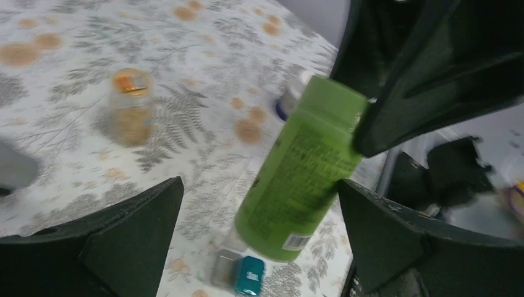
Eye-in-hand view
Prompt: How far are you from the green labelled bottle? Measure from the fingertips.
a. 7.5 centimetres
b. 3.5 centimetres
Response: b. 3.5 centimetres

